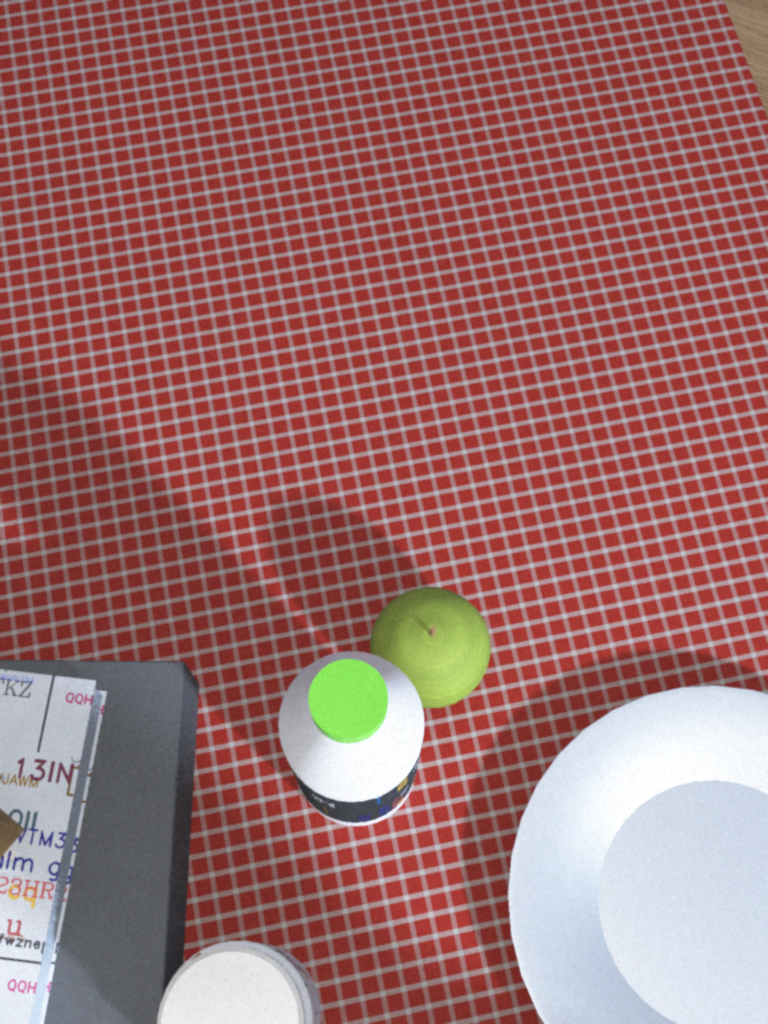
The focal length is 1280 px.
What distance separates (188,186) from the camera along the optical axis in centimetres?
75.3

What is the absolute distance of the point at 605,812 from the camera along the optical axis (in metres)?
0.63

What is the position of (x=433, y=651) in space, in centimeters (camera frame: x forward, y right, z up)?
(60.6, 2.3, -6.6)

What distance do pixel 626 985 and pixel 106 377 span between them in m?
0.41

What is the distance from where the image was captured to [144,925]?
564mm

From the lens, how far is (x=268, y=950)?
1.755ft

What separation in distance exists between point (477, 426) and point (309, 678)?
0.23m

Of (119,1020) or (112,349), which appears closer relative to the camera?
(119,1020)

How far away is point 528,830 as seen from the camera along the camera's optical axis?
616 millimetres

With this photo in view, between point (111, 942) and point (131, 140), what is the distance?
45.8 centimetres

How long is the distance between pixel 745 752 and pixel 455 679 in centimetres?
15.2

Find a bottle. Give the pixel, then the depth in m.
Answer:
(352, 736), 0.476 m

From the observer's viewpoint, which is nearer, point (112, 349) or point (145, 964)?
point (145, 964)

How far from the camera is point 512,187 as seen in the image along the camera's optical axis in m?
0.75

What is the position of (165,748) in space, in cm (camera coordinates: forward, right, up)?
(59.0, -10.1, -10.9)

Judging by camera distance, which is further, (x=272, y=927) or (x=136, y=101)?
(x=136, y=101)

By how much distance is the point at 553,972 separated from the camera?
59.7cm

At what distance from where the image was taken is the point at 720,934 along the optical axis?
61.2cm
